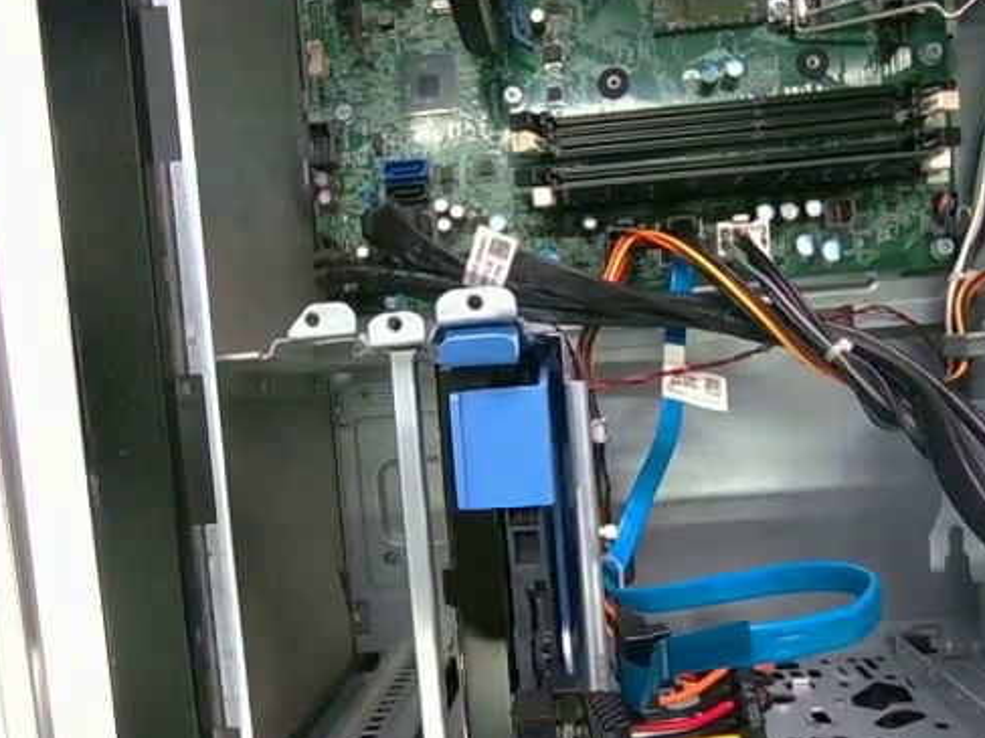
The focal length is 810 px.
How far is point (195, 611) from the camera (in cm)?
16.8
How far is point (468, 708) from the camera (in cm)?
18.5
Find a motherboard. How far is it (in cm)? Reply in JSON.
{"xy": [553, 85], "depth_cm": 30.9}
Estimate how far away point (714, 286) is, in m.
0.264
